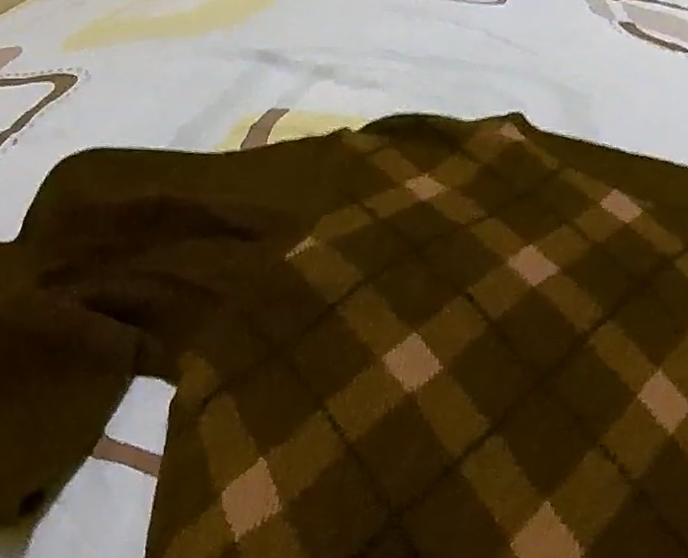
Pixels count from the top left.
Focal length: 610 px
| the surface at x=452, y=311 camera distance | 8.2 in |
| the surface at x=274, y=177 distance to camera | 10.9 in |
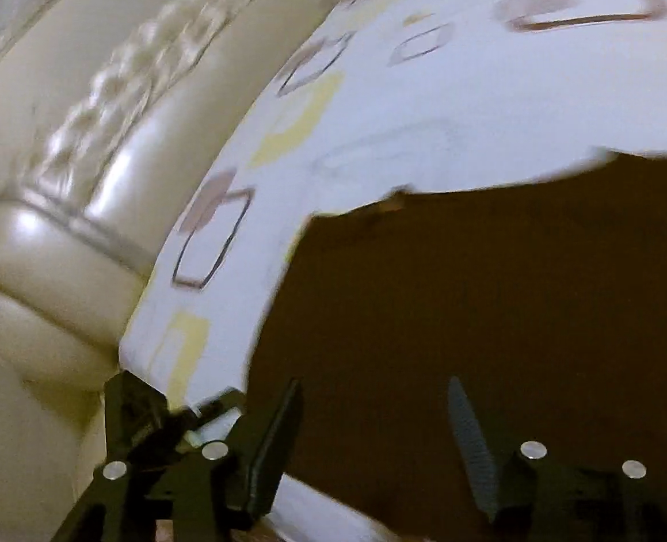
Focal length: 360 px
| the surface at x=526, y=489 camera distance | 2.3 in |
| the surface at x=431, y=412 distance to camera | 8.0 in |
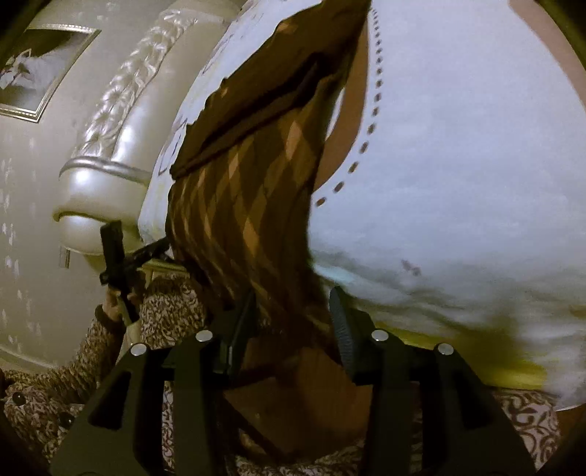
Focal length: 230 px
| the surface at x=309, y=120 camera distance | 5.3 in |
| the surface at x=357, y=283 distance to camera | 4.4 in |
